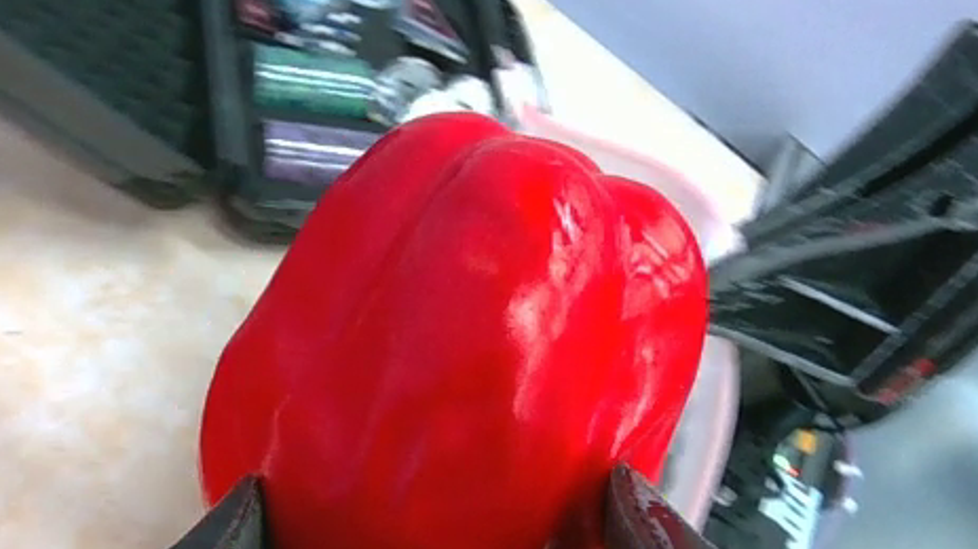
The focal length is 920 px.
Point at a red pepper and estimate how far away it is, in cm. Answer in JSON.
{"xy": [459, 364], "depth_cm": 12.2}
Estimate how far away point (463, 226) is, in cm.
12.5
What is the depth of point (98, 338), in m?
0.495
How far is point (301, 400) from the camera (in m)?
0.129
